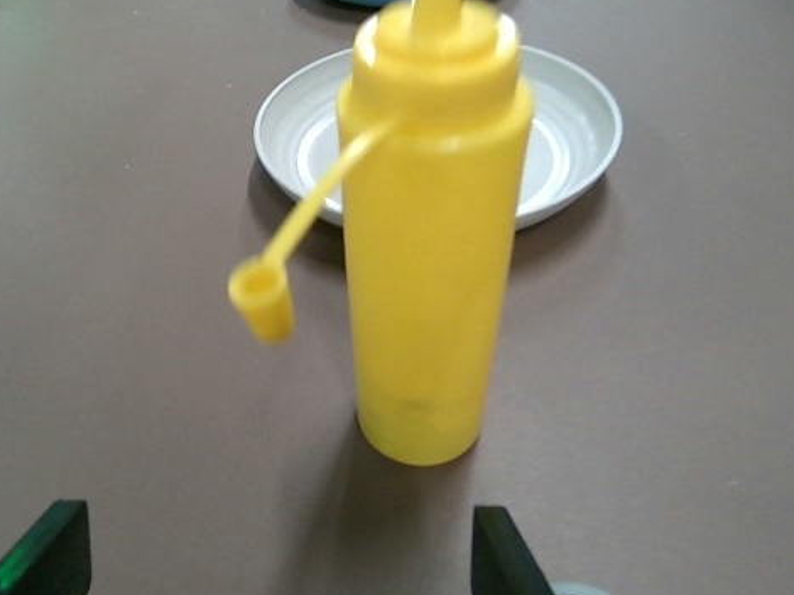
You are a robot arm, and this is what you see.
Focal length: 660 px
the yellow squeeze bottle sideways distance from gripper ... Right by 3.3 cm
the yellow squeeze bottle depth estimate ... 13.8 cm
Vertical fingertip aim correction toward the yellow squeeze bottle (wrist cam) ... Up
